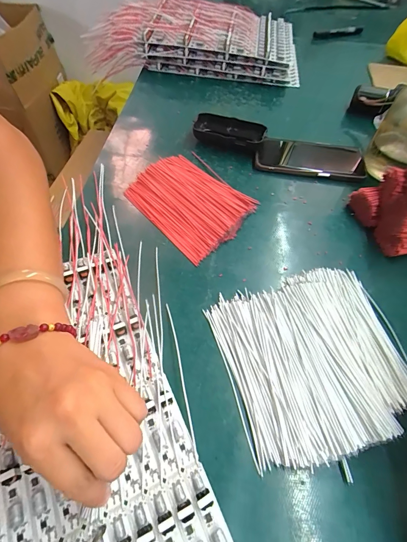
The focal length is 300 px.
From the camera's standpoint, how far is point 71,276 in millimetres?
304

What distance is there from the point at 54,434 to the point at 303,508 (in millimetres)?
190

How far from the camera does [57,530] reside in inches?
8.14

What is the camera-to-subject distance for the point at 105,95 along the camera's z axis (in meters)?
1.251

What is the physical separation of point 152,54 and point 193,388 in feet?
1.960

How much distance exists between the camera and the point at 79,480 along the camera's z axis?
0.178 m

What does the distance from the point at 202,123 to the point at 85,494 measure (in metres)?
0.471

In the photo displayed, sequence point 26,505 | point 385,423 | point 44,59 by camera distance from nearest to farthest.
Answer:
point 26,505
point 385,423
point 44,59

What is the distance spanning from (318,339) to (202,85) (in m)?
0.513

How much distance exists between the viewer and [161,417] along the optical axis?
9.83 inches

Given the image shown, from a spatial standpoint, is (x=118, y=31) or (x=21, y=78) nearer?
(x=118, y=31)

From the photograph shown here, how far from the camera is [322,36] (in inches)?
26.22

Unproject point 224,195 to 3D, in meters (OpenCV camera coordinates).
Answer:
(0.027, -0.097, 0.384)

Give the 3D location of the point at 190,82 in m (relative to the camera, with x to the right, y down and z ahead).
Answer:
(-0.024, -0.360, 0.570)

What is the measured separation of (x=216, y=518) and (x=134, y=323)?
0.164 m

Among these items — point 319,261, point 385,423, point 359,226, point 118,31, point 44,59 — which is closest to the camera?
point 385,423

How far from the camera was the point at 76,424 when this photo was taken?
0.561ft

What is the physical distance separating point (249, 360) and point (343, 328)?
0.320 feet

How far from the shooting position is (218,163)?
437 millimetres

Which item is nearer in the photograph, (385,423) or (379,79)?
(385,423)

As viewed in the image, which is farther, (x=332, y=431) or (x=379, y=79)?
(x=379, y=79)

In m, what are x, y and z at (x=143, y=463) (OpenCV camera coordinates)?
(-0.046, 0.149, 0.231)

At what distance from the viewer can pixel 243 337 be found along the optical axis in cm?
28.4
